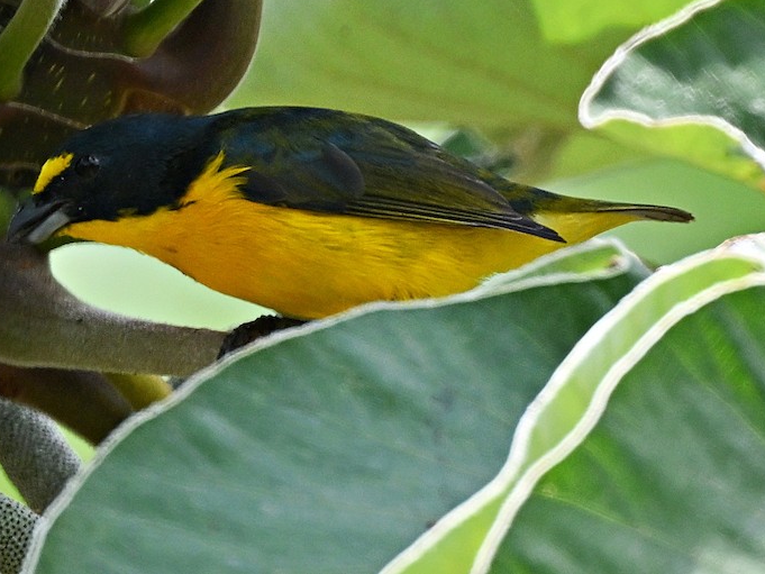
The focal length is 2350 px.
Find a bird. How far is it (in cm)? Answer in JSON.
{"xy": [304, 209], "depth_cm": 42.9}
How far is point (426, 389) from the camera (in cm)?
25.4
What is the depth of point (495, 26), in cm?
34.7
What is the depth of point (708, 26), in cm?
29.5
